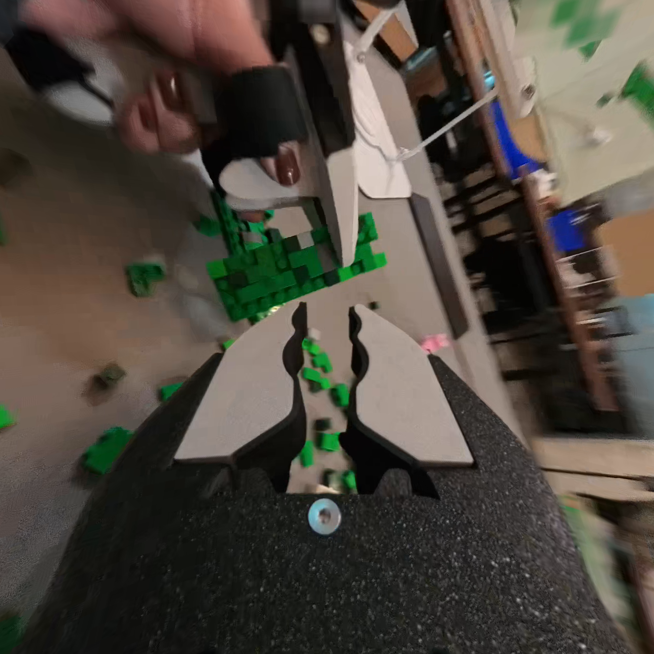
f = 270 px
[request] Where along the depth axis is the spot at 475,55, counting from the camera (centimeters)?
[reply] 141.8 centimeters
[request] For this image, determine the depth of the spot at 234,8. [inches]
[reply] 3.6 inches
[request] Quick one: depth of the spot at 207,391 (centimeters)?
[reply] 7.9 centimeters
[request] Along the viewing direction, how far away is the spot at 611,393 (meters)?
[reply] 2.916 meters
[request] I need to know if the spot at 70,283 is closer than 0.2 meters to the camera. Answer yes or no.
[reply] yes
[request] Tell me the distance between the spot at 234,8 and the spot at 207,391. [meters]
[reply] 0.127 meters
